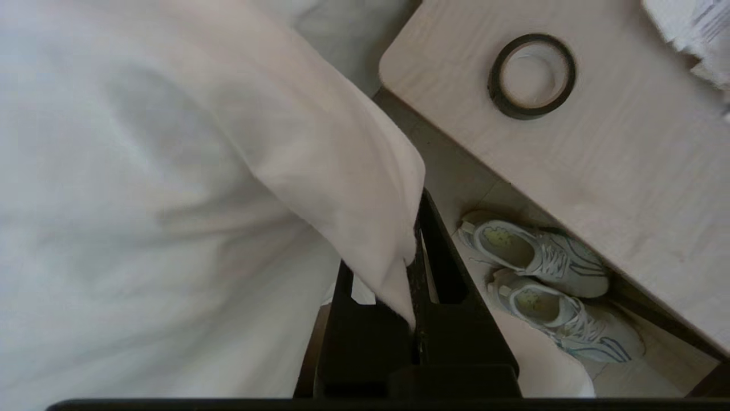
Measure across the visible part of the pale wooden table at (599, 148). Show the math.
Actual span ≈ 16.1 cm
Opposite edges: (549, 213), (674, 53)
Span in pixels = √((674 - 549)² + (213 - 53)²) = 203 px
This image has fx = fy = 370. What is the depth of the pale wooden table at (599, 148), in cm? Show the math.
Depth = focal length × actual span / span in pixels = 370 × 16.1 / 203 = 29.3 cm
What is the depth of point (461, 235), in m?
0.85
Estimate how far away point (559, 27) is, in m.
0.30
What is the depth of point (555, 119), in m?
0.30
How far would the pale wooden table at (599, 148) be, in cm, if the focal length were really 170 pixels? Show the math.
Depth = focal length × actual span / span in pixels = 170 × 16.1 / 203 = 13.5 cm
